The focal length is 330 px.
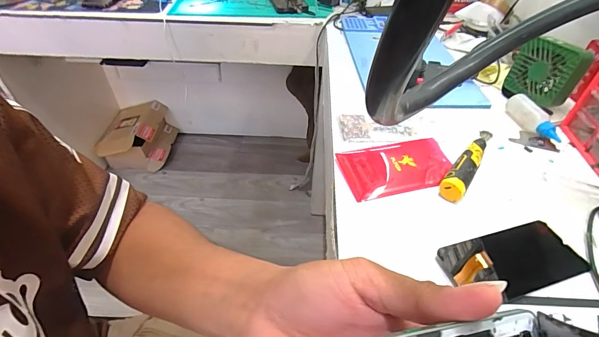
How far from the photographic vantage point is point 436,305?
0.151 meters

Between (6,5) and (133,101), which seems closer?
(6,5)

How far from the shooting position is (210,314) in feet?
0.759

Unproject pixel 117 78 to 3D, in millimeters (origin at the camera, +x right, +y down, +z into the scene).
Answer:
(-781, -387, 1416)

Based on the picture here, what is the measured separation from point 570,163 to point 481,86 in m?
0.220

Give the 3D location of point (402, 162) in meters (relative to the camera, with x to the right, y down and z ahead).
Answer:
(0.147, -0.009, 0.467)

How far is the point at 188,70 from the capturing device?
1.395 metres

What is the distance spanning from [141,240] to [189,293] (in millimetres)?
83

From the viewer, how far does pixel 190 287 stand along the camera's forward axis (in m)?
0.253

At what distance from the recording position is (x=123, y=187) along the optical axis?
0.327 metres

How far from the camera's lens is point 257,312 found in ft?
0.663

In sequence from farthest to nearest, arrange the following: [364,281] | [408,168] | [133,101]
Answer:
[133,101] → [408,168] → [364,281]

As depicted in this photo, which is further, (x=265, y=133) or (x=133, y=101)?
(x=265, y=133)

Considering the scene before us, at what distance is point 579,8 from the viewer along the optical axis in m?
0.245

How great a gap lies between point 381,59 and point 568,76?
0.535 meters

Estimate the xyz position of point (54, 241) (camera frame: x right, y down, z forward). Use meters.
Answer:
(-0.188, 0.056, 0.253)

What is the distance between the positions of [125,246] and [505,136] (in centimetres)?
55.1

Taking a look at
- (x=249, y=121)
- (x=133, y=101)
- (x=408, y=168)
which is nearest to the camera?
(x=408, y=168)

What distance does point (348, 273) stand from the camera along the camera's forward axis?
0.578 ft

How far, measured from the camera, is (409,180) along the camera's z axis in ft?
1.469

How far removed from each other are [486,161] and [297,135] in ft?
4.220

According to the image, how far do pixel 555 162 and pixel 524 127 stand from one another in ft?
0.264

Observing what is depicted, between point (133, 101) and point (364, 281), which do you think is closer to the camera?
point (364, 281)
